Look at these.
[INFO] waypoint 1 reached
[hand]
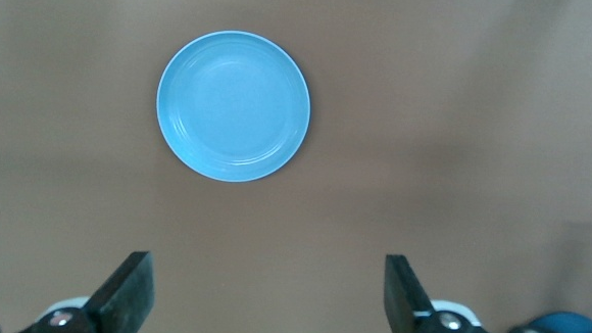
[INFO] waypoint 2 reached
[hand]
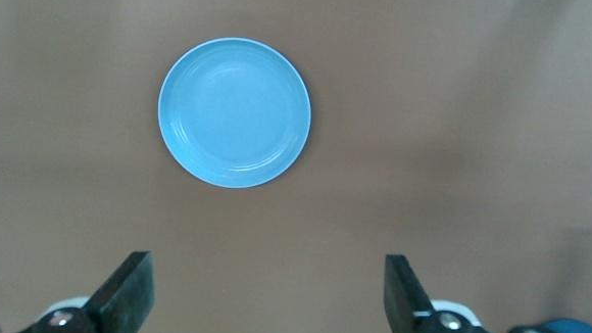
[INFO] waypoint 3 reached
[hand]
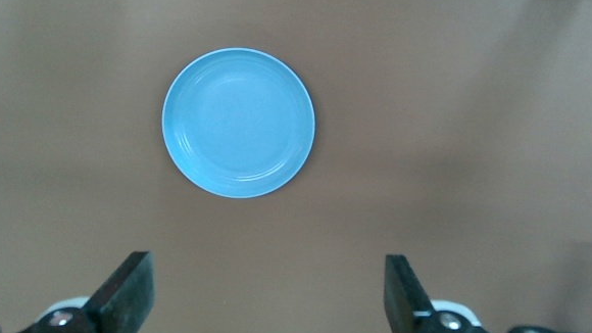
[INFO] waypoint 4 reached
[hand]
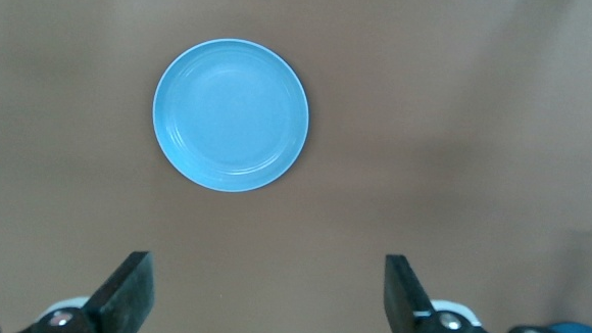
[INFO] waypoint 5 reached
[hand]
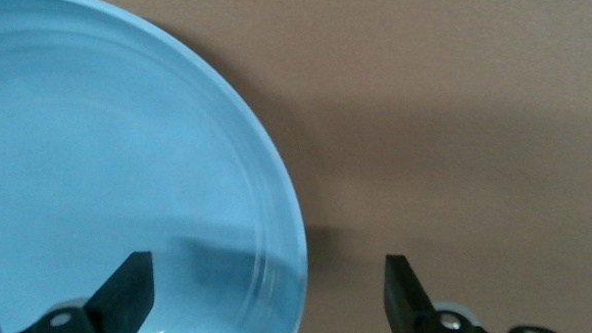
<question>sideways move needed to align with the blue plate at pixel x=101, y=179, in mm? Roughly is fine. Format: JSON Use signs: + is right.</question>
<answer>{"right_mm": -71}</answer>
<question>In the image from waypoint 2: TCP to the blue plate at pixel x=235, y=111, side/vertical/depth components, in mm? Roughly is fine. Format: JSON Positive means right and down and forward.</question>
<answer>{"right_mm": -72, "down_mm": -27, "forward_mm": 380}</answer>
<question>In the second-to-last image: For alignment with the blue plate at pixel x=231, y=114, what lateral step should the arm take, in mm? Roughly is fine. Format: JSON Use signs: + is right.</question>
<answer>{"right_mm": -75}</answer>
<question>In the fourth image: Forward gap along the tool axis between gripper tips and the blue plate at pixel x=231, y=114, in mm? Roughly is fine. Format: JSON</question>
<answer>{"result_mm": 369}</answer>
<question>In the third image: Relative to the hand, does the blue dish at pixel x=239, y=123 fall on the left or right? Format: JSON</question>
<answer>{"result": "left"}</answer>
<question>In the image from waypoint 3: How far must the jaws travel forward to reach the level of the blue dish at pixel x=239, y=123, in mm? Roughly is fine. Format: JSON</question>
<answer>{"result_mm": 378}</answer>
